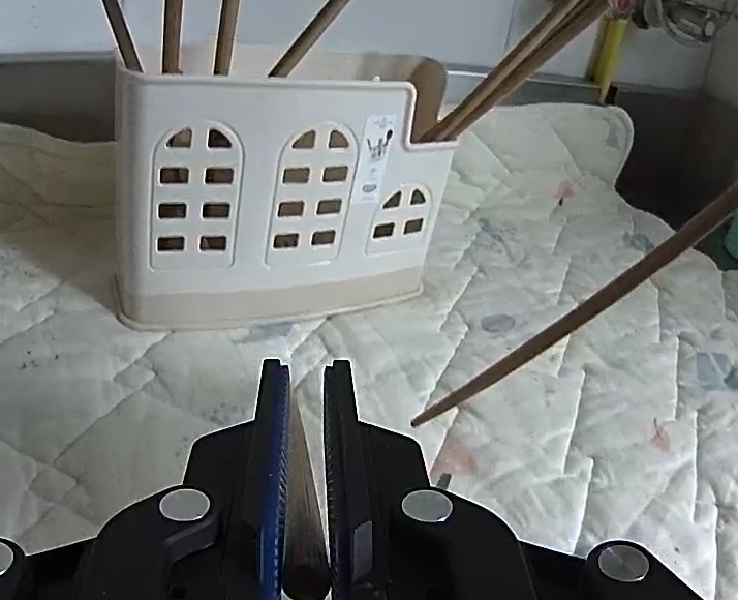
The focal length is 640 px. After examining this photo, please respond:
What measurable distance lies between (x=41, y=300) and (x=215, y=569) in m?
0.310

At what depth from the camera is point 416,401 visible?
32.7 centimetres

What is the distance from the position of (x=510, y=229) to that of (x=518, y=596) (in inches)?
18.64

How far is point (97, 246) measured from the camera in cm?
38.9

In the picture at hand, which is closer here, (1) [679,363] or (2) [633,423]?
(2) [633,423]

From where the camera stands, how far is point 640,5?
0.563 metres

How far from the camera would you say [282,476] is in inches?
3.69

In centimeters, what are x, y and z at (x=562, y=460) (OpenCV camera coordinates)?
(9.8, 8.2, 30.6)

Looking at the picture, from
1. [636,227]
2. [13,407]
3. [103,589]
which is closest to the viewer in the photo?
[103,589]

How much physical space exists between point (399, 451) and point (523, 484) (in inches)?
8.36

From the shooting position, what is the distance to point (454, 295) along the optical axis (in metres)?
0.424

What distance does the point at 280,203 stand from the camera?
1.062ft

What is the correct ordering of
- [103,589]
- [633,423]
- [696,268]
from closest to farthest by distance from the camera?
[103,589]
[633,423]
[696,268]

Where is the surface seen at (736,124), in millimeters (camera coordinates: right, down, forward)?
(441, -190, 644)

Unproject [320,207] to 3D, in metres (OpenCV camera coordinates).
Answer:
(-0.025, -0.049, 0.336)

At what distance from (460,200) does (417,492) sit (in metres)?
0.473

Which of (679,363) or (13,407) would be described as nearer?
(13,407)

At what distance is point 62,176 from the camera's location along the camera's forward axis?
1.263 feet

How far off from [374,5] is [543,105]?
0.182 meters

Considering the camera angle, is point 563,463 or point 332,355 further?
point 332,355

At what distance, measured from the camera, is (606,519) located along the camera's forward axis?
0.276 meters

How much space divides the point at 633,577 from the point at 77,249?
1.267 feet

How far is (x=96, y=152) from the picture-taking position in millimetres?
376
